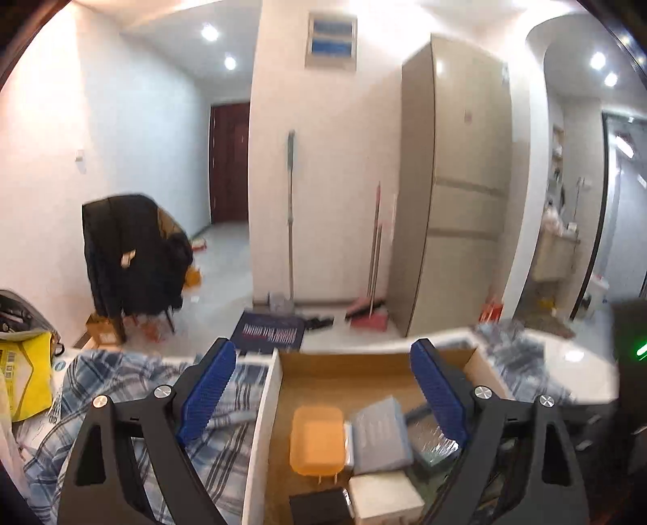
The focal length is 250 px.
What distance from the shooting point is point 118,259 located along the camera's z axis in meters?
0.952

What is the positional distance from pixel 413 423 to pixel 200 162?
4.140 metres

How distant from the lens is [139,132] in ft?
5.278

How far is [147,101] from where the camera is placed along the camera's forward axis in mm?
1573

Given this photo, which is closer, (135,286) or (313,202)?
(135,286)

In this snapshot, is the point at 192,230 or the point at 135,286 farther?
the point at 192,230

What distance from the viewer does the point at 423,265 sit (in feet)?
3.926

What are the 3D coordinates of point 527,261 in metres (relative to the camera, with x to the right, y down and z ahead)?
(1.447, -0.080, 1.324)

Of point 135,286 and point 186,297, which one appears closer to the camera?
point 135,286

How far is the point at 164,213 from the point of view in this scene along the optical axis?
109.1 centimetres

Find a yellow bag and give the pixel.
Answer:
(24, 380)

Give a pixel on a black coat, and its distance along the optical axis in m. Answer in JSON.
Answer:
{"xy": [129, 258], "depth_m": 0.961}

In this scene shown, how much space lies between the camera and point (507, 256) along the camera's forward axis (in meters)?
1.360

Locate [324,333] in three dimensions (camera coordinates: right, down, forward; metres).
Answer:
(0.011, 0.374, 1.503)

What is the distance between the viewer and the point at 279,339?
1.425m

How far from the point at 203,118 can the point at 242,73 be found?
0.966 meters

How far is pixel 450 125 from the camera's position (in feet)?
2.988

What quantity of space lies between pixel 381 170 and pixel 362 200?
23.1 centimetres

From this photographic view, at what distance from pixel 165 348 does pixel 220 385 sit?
5.062ft
